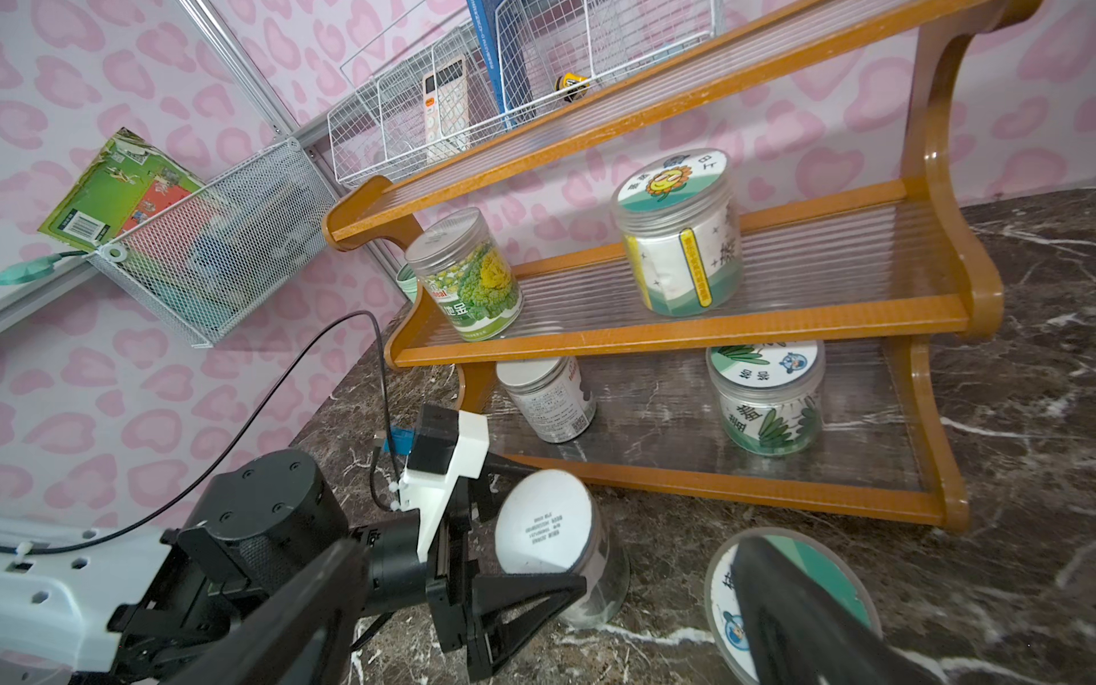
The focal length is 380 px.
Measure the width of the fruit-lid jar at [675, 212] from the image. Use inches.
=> 3.1
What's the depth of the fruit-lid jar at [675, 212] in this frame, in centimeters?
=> 24.9
